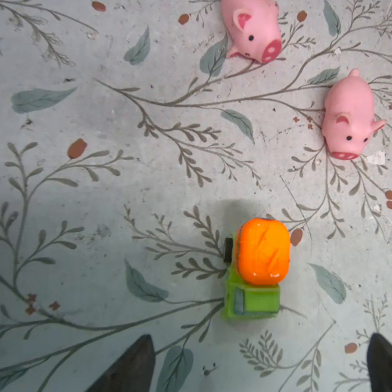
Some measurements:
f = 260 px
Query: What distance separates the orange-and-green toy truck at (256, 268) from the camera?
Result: ~4.5 inches
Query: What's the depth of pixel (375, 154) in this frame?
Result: ~6.2 inches
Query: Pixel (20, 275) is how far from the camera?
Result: ~6.0 inches
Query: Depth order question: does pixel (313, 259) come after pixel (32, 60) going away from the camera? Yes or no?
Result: No
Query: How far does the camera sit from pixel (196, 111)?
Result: ~6.5 inches
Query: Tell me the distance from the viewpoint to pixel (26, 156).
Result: ~6.4 inches
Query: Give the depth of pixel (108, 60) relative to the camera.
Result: ~6.8 inches
